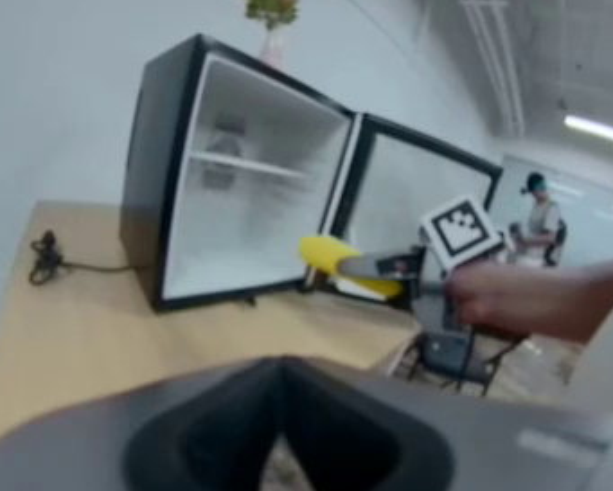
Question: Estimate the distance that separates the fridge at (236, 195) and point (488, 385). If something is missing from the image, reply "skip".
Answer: 150.2 centimeters.

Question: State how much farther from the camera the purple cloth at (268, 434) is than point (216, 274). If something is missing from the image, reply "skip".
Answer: skip

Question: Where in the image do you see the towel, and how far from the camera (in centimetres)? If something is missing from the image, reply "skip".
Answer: skip

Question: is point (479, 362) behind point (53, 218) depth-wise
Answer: Yes.

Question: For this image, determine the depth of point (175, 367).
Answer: 37.0 centimeters.

